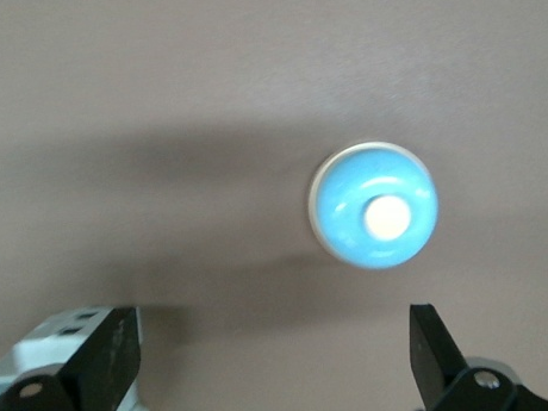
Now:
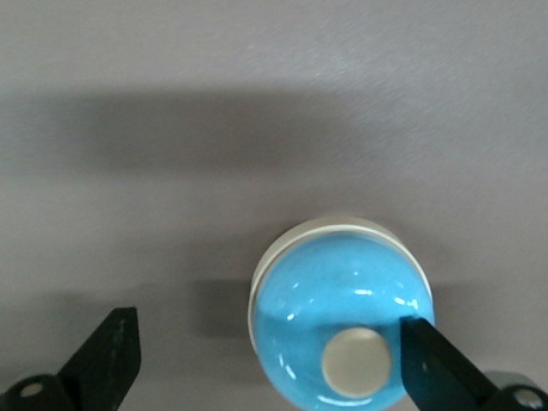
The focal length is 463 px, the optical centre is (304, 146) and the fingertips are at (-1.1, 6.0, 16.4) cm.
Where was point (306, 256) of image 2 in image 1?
[346, 166]
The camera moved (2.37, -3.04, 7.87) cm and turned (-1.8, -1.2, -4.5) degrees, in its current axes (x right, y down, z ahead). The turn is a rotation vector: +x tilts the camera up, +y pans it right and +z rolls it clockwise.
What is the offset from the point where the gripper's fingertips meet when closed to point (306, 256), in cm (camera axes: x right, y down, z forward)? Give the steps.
In image 1: (346, 166)
Lens distortion: small
Corrected for the turn = (346, 166) rotated by (1.8, 1.2, 4.5) degrees = (355, 155)
Parallax in y = 155 - 256 = -101 px
Pixels from centre = 155 - 146 = 9 px
Depth = (focal length × move down - pixels from centre × move ahead) / parallax = (463 × (-3.04) - 9 × 7.87) / (-101) = (-1407.52 - 70.83) / (-101) = -1478.35 / (-101) = 14.6 cm
Right of the camera = (x - centre x) × depth / focal length = (306 - 304) × 14.6 / 463 = 0.1 cm
Down from the camera = (y - centre y) × depth / focal length = (256 - 146) × 14.6 / 463 = 3.5 cm
From the fingertips = (right, down, depth) - fingertips = (0.1, 3.5, 14.6) - (-1.1, 6.0, 16.4) = (1.2, -2.5, -1.8) cm
If I closed now, would that point be between the fingertips? no
